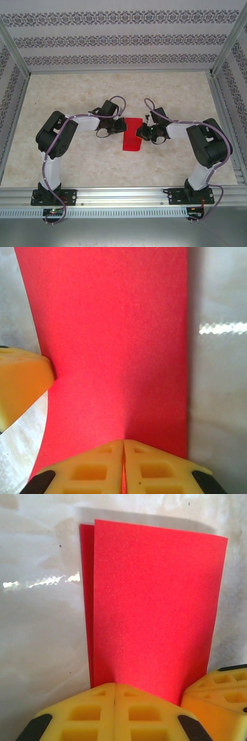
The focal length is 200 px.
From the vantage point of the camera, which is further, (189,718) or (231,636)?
(231,636)

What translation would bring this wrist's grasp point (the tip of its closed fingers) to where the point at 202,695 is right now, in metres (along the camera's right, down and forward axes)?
(0.049, 0.009, 0.024)

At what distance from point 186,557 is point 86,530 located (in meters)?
0.059

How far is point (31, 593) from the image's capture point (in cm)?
6.3

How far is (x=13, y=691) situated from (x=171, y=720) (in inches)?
2.03

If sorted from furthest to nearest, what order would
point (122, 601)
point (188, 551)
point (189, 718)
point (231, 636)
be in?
point (231, 636)
point (188, 551)
point (122, 601)
point (189, 718)

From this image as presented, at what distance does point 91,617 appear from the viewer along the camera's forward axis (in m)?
0.079

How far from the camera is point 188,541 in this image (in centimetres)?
10.6

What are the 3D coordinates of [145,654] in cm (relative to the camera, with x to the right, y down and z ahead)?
(1.1, 1.8, 10.1)

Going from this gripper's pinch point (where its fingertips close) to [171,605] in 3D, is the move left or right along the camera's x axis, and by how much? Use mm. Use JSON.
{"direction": "right", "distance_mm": 29}

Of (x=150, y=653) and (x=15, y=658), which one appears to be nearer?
(x=15, y=658)

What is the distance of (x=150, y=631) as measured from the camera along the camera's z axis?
10.0cm

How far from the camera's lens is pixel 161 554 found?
0.095m

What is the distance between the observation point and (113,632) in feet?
0.283

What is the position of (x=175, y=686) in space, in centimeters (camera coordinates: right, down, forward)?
(3.1, 4.2, 12.4)

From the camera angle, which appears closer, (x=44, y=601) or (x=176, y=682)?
(x=44, y=601)

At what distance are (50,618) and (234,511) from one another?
0.466 ft

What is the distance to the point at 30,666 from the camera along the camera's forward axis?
0.067 metres

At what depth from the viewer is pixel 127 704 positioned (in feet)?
0.230

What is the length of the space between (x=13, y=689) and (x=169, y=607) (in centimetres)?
7.9

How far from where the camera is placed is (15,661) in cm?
6.4

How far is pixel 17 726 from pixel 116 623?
2.07 inches

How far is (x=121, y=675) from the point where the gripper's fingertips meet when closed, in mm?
9

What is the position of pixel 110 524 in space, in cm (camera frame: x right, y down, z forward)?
(-0.5, -3.5, 7.6)

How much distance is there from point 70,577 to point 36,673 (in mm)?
36

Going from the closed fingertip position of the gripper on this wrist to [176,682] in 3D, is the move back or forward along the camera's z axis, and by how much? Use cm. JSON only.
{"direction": "forward", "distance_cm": 3.1}

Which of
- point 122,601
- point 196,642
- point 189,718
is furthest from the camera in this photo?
point 196,642
